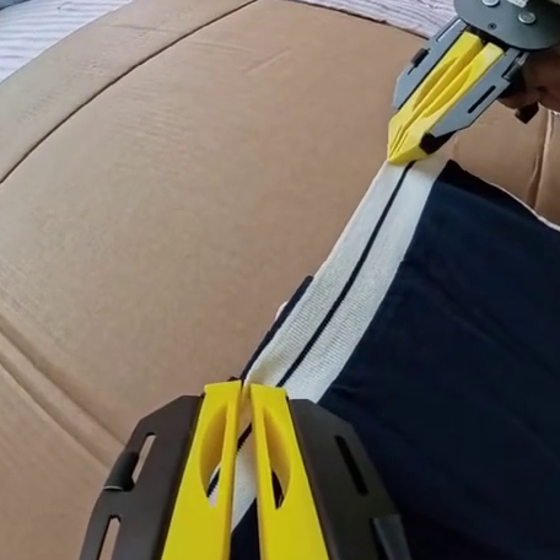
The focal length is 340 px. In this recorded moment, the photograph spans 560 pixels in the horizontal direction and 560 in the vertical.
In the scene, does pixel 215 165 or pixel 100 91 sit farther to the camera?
pixel 100 91

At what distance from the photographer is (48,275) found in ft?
0.983

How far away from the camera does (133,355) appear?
0.259 metres

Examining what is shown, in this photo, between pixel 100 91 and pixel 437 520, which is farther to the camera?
pixel 100 91

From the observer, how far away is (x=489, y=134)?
1.423ft

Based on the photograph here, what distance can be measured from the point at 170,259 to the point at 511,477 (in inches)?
13.26

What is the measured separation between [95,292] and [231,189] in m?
0.165

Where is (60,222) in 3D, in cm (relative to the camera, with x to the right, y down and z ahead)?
(-23.1, -7.6, 33.4)

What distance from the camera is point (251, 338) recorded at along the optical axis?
10.53 inches

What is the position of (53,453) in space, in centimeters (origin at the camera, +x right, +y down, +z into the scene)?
(-18.4, 13.0, 21.4)

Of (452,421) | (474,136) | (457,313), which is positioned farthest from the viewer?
(474,136)

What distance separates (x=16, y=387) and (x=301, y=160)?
0.360 metres

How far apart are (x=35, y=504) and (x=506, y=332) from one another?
42.3 cm

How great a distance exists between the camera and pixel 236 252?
1.015ft

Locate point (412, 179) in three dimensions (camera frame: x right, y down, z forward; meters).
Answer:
(0.130, -0.105, 0.339)

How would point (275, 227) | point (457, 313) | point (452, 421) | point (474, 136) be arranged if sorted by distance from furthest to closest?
point (474, 136)
point (275, 227)
point (457, 313)
point (452, 421)

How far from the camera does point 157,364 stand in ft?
0.838

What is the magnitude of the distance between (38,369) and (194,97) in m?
0.387

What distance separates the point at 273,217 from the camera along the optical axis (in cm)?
33.0

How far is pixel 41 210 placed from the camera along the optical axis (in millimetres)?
346

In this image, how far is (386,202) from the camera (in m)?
0.322

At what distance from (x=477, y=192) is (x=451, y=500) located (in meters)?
0.292

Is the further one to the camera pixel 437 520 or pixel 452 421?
pixel 452 421
